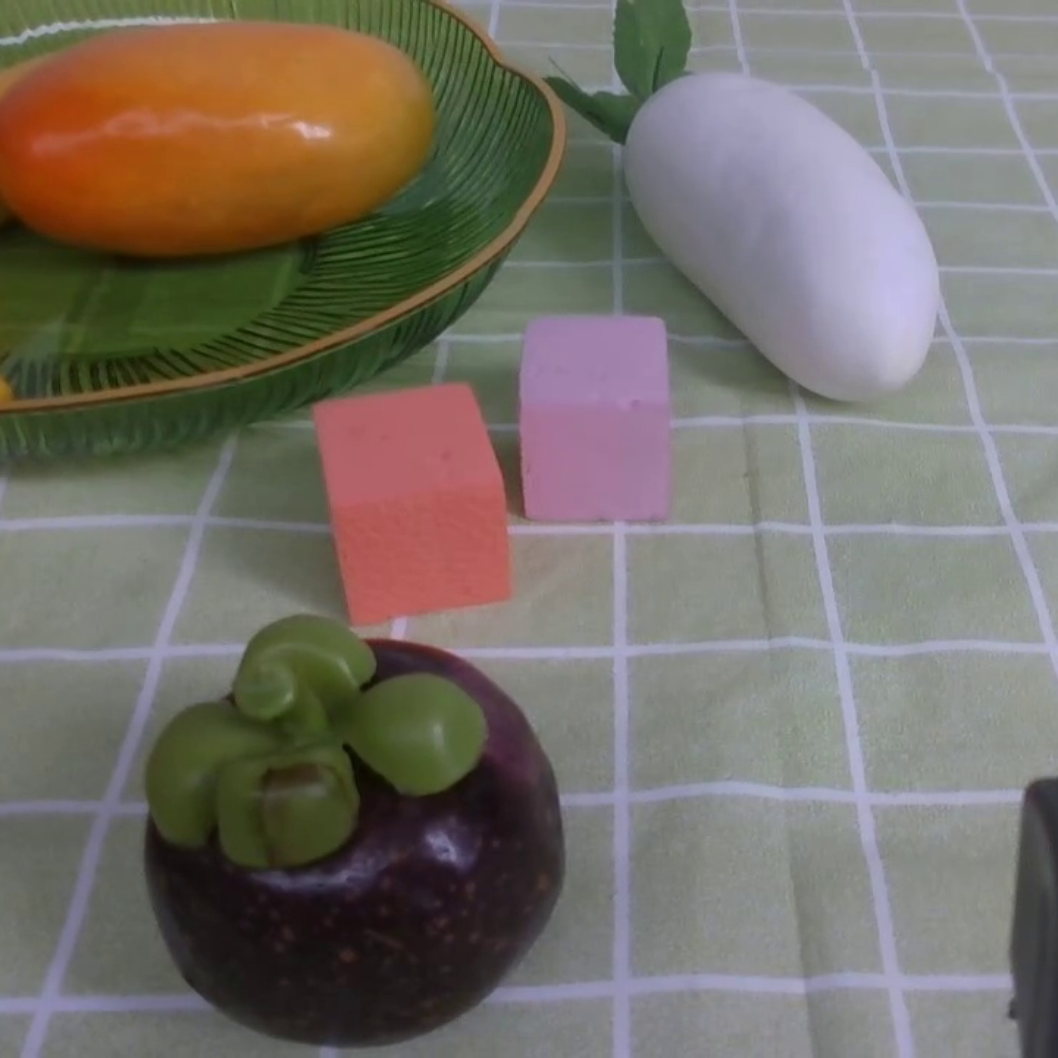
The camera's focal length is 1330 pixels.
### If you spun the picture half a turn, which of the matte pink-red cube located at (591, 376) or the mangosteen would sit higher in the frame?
The mangosteen.

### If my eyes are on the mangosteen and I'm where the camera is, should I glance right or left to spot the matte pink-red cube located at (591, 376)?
Right.

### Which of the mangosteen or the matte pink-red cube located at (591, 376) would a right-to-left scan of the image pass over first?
The matte pink-red cube.

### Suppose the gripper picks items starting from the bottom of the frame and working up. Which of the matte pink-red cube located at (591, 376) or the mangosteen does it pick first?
The mangosteen.

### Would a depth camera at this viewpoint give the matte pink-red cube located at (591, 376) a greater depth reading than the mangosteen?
Yes.

